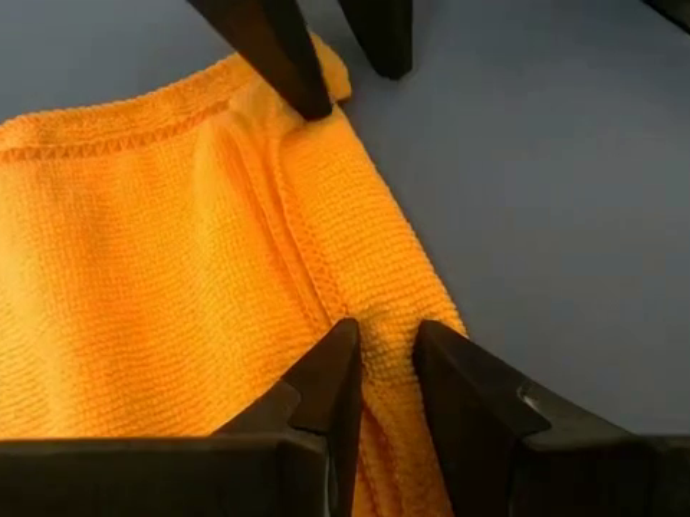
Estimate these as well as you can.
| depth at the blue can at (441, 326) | Not in frame |
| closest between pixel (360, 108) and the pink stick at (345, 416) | No pink stick in view |
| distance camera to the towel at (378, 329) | 11.3 cm |
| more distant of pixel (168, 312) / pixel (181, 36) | Pixel (181, 36) |
